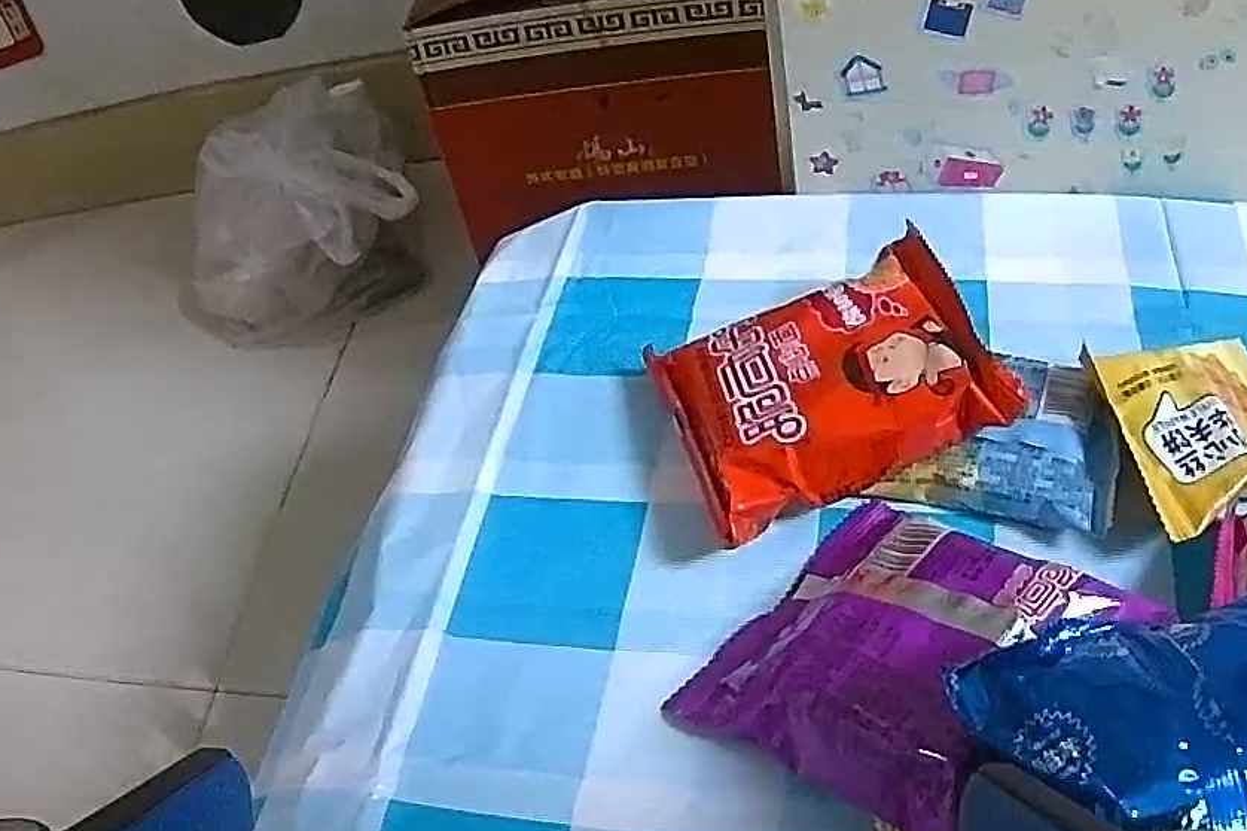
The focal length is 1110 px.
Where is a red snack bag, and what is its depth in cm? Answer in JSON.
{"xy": [804, 404], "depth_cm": 31.5}
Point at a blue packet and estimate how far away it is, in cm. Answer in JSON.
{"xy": [1176, 726], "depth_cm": 19.1}
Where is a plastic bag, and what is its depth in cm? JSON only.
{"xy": [299, 188], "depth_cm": 73.8}
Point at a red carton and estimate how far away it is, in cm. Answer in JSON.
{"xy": [588, 14], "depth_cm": 55.9}
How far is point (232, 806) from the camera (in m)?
0.130
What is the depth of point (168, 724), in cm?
66.4
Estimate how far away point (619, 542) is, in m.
0.339
